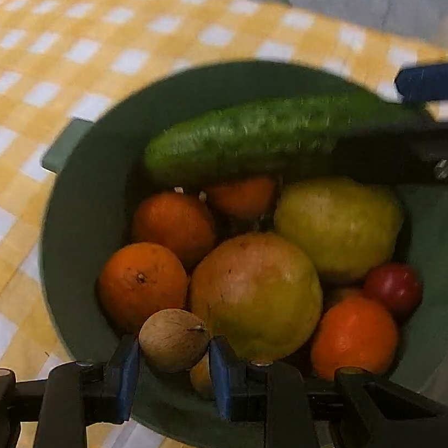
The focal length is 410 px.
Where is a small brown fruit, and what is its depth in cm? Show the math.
Pixel: (172, 339)
Edge pixels: (158, 312), (189, 368)
Apparent size = sqrt((189 - 158)^2 + (368 - 312)^2) = 64 px
Actual size: about 2.4 cm
Distance from the camera = focal length * actual size / apparent size = 410 * 2.4 / 64 = 15.4 cm
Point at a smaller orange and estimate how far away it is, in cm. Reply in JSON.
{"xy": [357, 332], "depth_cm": 16.0}
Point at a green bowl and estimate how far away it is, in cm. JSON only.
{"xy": [99, 186], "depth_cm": 20.7}
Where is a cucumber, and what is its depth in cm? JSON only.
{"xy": [287, 137], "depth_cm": 17.6}
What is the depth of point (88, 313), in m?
0.18
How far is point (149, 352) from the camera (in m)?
0.14
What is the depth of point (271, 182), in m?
0.22
